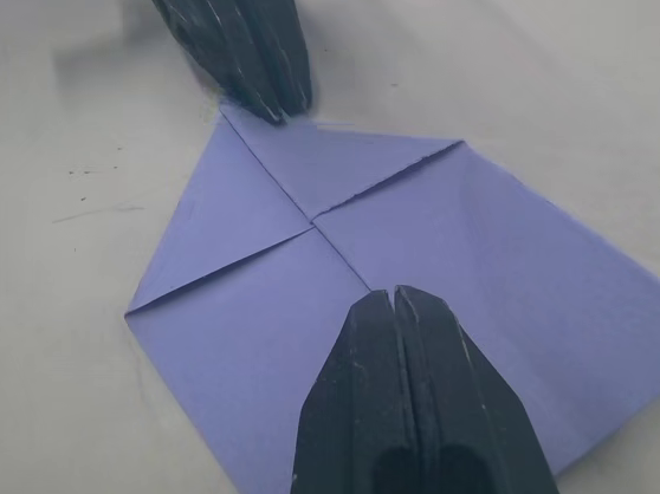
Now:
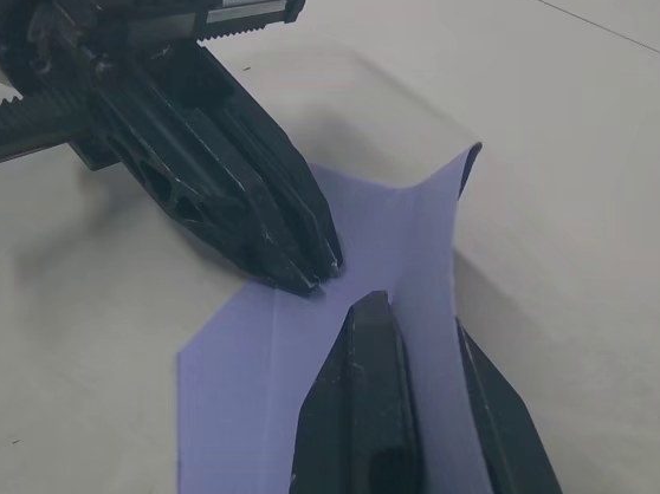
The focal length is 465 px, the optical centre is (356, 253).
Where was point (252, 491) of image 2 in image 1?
[345, 253]
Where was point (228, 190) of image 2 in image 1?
moved
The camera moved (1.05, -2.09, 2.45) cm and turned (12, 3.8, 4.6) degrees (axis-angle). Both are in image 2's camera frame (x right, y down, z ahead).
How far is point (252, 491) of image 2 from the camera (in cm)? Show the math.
In image 1: (345, 253)
Lens distortion: small
With the camera's turn undone = (345, 253) rotated by (-12, -3.8, -4.6) degrees = (317, 354)
Disparity in y = 354 - 491 = -137 px
Pixels from centre = 354 - 253 = 101 px
Depth = (focal length × move down - pixels from centre × move ahead) / disparity = (465 × (-2.09) - 101 × 2.45) / (-137) = (-971.85 - 247.45) / (-137) = -1219.3 / (-137) = 8.9 cm
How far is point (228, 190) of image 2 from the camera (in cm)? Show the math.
In image 1: it moved, so can't triangulate
Depth by eye ≈ 10.7 cm
